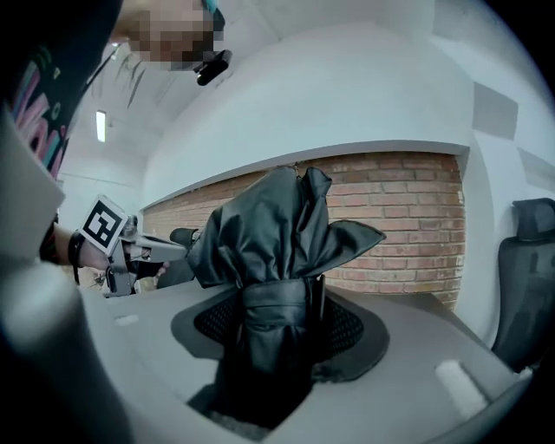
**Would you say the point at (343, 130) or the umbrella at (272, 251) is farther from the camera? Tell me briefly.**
I'd go with the point at (343, 130).

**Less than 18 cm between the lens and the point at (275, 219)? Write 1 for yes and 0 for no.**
1

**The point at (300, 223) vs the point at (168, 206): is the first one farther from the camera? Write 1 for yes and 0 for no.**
0

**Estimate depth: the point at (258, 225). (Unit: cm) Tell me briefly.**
Around 9.0 cm.

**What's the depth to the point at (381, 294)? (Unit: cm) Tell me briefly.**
Its depth is about 46.6 cm.

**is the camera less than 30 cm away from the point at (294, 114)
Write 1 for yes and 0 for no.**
0

